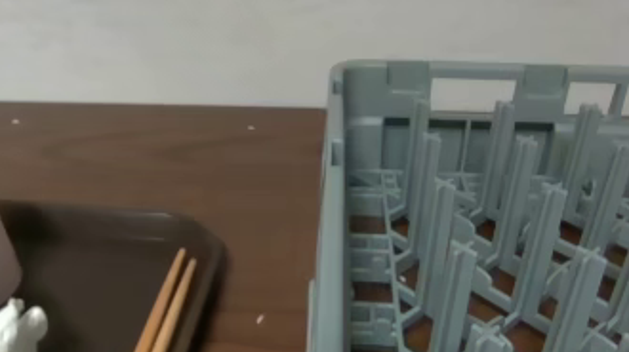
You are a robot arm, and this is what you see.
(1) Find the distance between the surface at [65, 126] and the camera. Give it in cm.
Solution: About 56.6 centimeters from the camera.
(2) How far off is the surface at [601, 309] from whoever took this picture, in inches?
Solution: Around 13.3 inches.
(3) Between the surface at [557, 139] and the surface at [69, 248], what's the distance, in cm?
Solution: About 33.0 centimeters, straight-line.
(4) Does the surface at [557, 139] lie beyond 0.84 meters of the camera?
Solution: No
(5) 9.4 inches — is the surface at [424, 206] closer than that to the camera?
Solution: No
